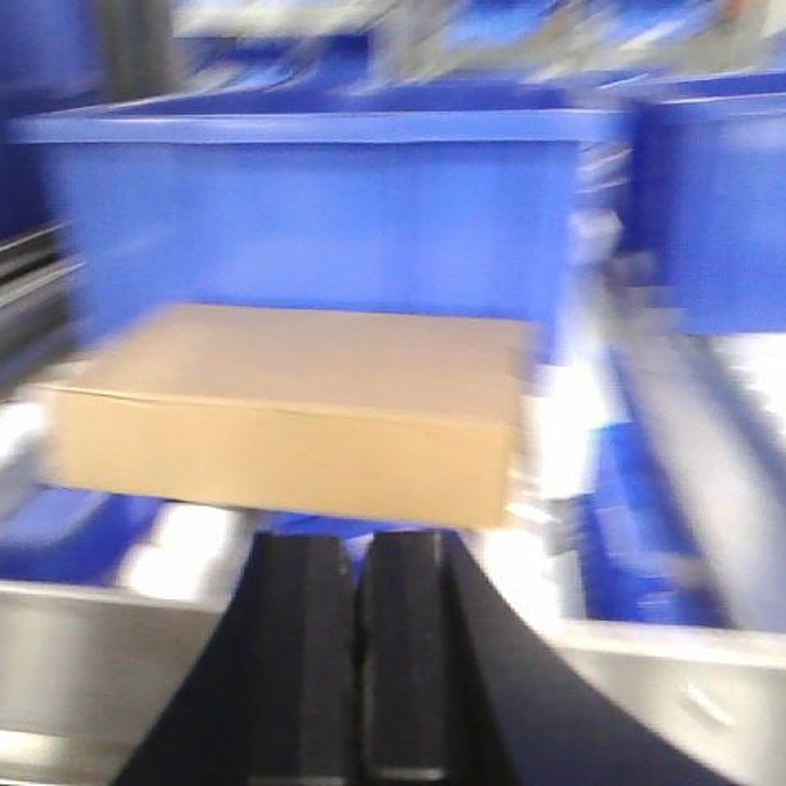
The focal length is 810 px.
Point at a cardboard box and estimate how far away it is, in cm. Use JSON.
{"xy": [338, 413], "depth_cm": 36.1}
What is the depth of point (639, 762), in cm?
6.5
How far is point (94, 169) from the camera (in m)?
0.496
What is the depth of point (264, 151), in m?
0.475
